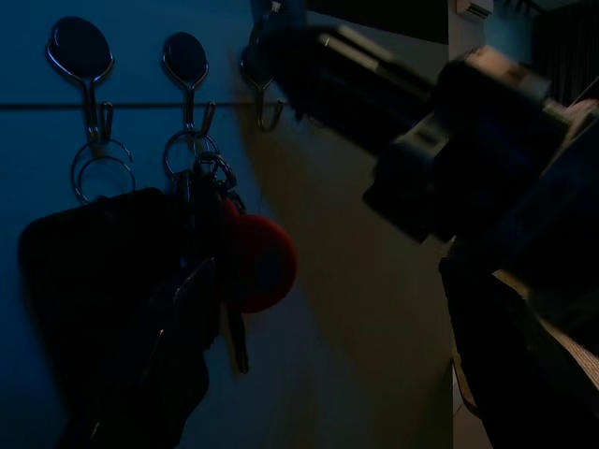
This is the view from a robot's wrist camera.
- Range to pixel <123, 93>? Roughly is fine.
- 14 centimeters
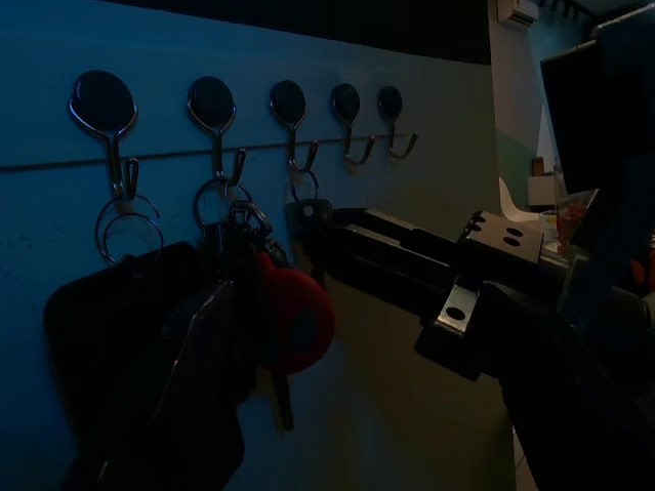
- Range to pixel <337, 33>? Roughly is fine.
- 23 centimeters
